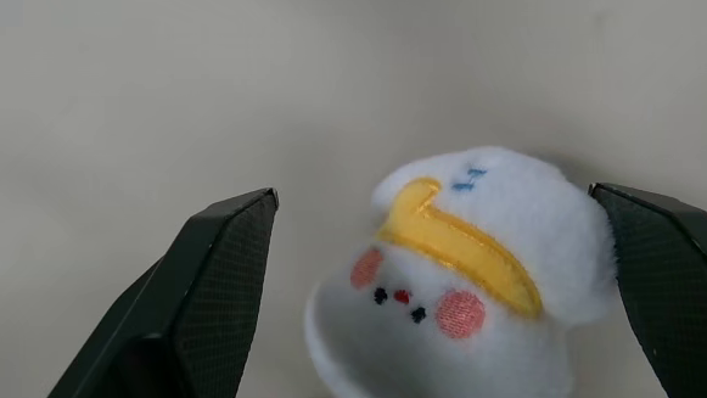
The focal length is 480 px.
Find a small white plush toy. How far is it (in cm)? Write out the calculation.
Pixel: (436, 334)
Endpoints: (352, 262), (566, 353)
Size in the image = sqrt((566 - 352)^2 + (353 - 262)^2) = 233 px
True size: about 5.0 cm
Depth = focal length * true size / size in the image = 480 * 5.0 / 233 = 10.3 cm
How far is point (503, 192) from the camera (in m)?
0.105
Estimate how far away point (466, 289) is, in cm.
9.7
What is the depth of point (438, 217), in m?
0.106
